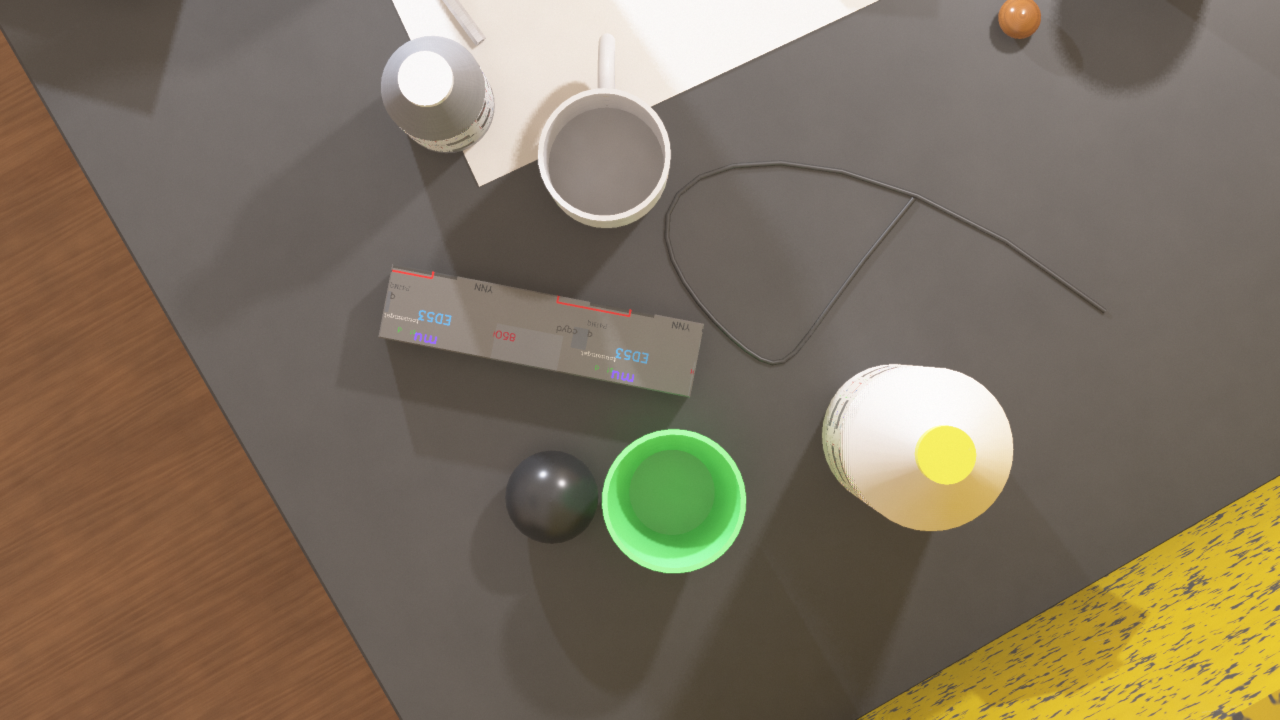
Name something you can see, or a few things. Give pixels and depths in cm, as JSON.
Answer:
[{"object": "cup", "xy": [674, 501], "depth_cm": 177.3}]

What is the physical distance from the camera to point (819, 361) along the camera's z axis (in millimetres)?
1776

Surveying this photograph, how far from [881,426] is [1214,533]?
11.55 inches

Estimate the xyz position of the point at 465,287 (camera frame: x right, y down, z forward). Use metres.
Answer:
(-0.105, -0.044, 1.733)

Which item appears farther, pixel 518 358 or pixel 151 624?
pixel 151 624

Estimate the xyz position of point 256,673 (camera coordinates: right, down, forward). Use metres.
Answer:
(-0.324, 0.265, 2.427)

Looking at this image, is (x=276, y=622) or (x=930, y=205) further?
(x=276, y=622)

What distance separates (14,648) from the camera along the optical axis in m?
2.43

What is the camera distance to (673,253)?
69.81 inches

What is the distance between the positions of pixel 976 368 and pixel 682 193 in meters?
0.21

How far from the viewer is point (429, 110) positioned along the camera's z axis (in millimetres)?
1617

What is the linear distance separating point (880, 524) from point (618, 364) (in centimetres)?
19.4

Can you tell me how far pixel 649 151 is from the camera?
1.77 meters

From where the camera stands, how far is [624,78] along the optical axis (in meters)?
1.77

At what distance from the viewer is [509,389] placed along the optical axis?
1776 mm

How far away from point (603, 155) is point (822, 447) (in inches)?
8.87

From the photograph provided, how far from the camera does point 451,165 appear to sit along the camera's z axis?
177.5cm

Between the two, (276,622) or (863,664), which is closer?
(863,664)
